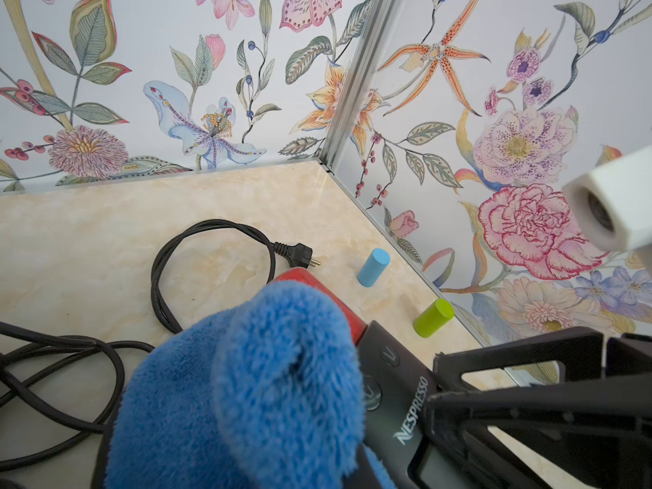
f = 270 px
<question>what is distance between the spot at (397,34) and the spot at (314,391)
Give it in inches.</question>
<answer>24.0 in</answer>
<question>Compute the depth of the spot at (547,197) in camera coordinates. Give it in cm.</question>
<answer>40.3 cm</answer>
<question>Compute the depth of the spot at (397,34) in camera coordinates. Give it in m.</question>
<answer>0.506 m</answer>
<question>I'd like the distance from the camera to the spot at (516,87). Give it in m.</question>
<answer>0.398 m</answer>
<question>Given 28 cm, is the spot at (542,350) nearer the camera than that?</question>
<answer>yes</answer>
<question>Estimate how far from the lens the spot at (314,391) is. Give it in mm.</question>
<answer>61 mm</answer>
